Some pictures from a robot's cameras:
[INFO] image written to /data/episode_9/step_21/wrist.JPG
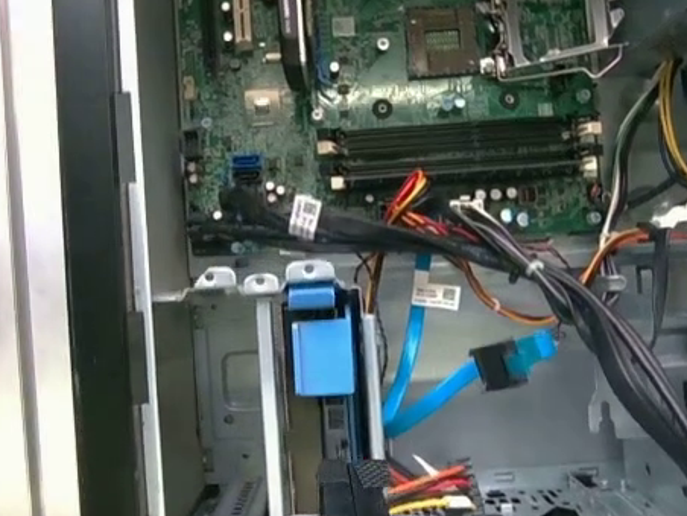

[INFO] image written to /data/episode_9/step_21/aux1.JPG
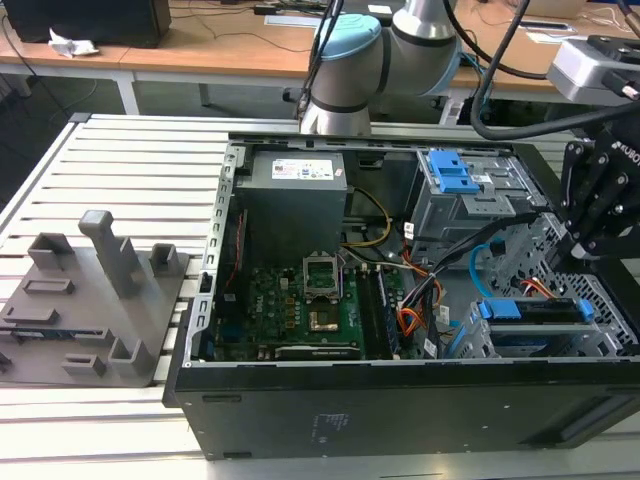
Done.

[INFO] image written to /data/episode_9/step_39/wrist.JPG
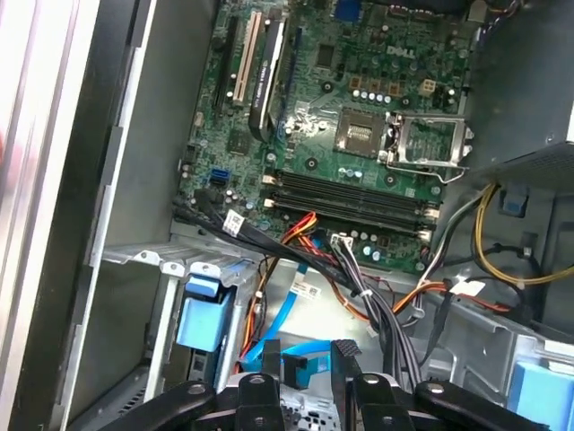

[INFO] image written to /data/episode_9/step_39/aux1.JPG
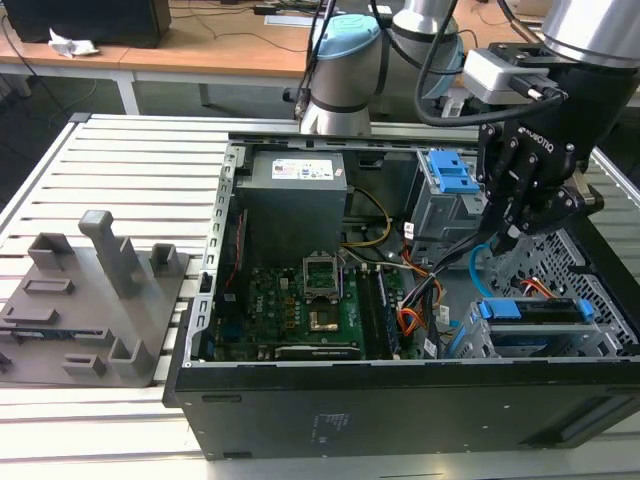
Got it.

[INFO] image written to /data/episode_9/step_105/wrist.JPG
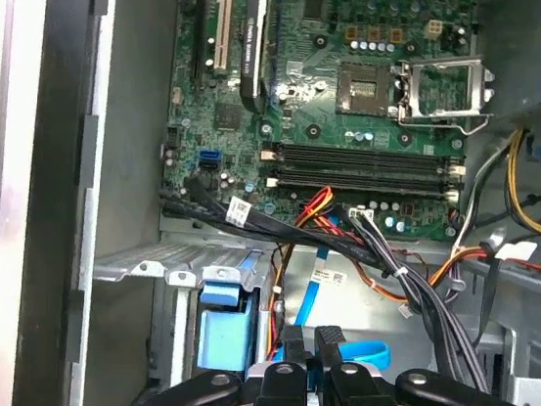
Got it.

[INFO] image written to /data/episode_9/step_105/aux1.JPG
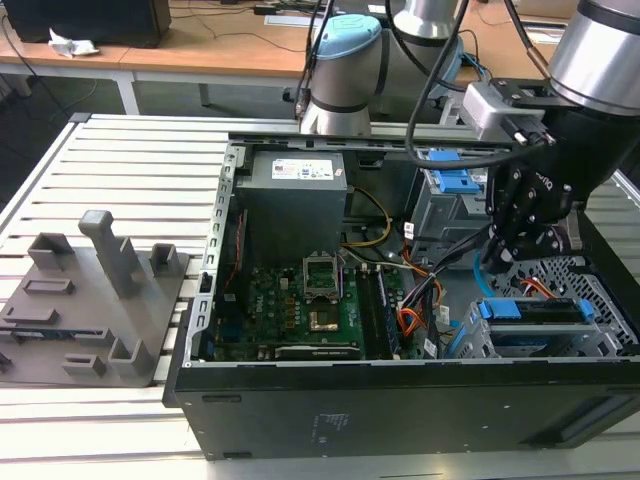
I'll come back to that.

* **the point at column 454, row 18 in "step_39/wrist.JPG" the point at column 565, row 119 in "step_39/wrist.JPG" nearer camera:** The point at column 565, row 119 in "step_39/wrist.JPG"
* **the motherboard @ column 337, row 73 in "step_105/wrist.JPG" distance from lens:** 31cm
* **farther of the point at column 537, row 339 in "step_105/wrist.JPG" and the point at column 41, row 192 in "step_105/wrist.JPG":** The point at column 537, row 339 in "step_105/wrist.JPG"
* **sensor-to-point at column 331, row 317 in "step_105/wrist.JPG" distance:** 33cm
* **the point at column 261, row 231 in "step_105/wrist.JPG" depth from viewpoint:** 25cm
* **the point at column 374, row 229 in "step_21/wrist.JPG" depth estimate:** 28cm
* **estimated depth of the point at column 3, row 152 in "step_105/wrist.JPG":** 35cm
